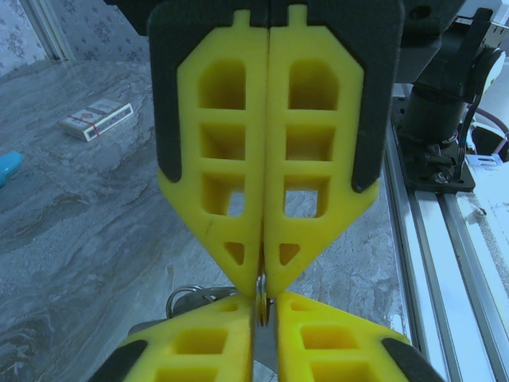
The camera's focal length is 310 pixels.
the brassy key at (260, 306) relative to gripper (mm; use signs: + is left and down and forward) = [1, -10, -9]
